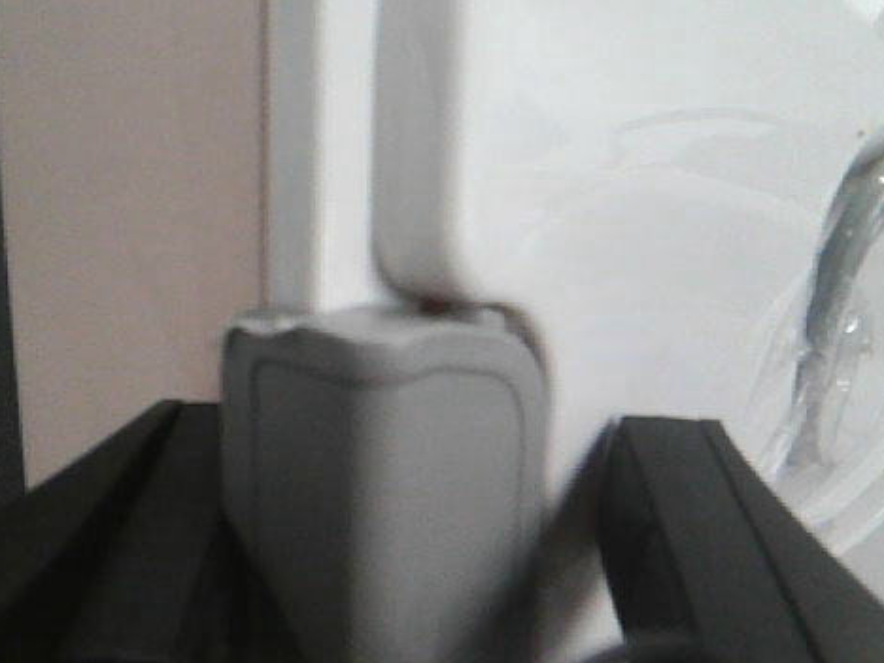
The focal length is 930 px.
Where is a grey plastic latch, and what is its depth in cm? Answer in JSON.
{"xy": [388, 429], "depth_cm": 8.3}
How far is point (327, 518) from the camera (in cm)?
8.7
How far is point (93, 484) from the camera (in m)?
0.088
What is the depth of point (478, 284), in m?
0.093
